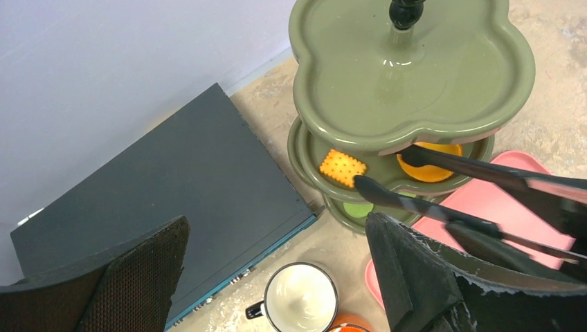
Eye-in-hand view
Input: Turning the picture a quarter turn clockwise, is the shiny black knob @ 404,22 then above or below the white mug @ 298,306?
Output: below
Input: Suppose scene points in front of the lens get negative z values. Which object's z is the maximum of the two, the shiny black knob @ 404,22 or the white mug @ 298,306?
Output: the shiny black knob
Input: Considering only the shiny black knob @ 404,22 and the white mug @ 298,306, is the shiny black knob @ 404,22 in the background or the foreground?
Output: the foreground
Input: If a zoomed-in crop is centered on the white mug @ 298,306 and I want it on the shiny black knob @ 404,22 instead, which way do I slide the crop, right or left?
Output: right
